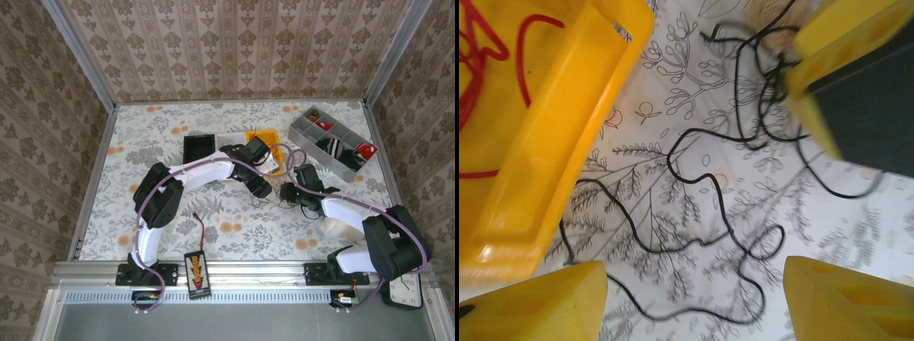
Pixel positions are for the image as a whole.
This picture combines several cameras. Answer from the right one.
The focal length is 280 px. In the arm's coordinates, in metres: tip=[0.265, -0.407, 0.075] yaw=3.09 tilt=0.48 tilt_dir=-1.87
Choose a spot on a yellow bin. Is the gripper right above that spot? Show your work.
Yellow bin: pixel (552, 142)
Where the gripper would land: (680, 236)
Error right in the image: about -0.049 m
Error up in the image: about 0.046 m
Image right, in the arm's axes = (cos(yaw), sin(yaw)) = (cos(3.09), sin(3.09)) = (-0.999, 0.052)
Image up, in the arm's axes = (-sin(yaw), cos(yaw)) = (-0.052, -0.999)
Move = error right * image right + error up * image up = -0.049 * (-0.999, 0.052) + 0.046 * (-0.052, -0.999) = (0.047, -0.049) m
Target = tip + move = (0.265, -0.407) + (0.047, -0.049) = (0.312, -0.456) m
Distance to move = sqrt(0.047^2 + (-0.049)^2) = 0.068 m
Lined up (within 0.02 m)? 0.068 >= 0.02, so no
